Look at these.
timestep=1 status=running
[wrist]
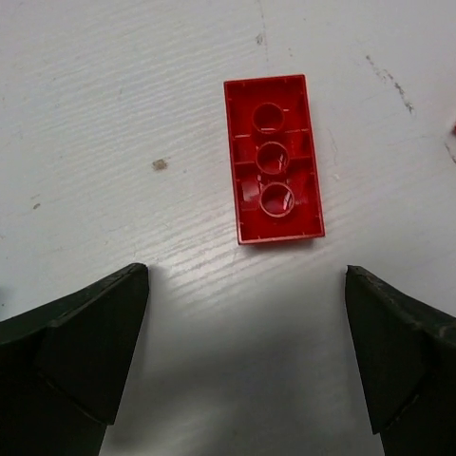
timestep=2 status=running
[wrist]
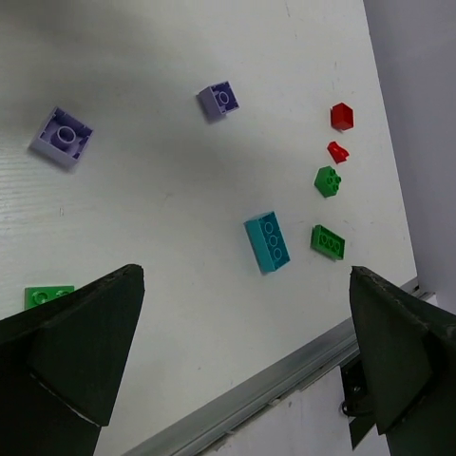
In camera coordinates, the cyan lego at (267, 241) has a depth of 43 centimetres.
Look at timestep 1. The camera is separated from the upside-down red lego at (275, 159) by 15 centimetres.
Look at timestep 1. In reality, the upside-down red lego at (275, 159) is 3 centimetres wide.
